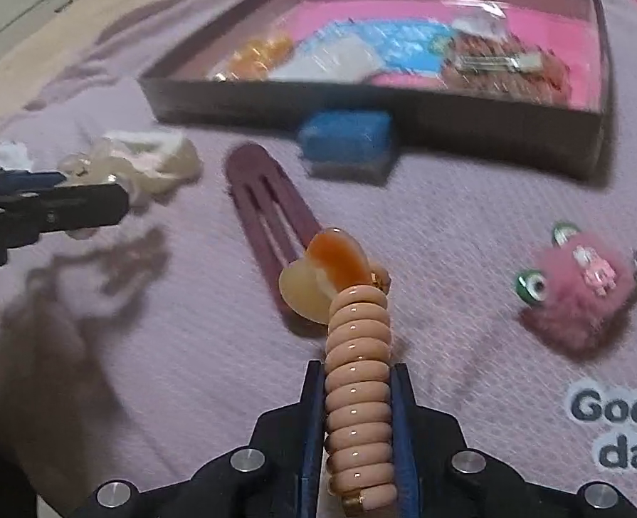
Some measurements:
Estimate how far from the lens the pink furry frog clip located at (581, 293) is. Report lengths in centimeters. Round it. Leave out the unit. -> 13
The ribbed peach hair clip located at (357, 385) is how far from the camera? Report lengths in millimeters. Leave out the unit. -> 106
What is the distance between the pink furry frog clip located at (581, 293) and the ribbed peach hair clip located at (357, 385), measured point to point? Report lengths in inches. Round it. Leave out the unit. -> 3
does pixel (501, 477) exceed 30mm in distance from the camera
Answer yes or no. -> Yes.
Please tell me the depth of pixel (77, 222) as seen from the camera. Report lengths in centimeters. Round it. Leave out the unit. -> 17
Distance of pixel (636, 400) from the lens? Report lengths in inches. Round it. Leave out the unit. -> 5
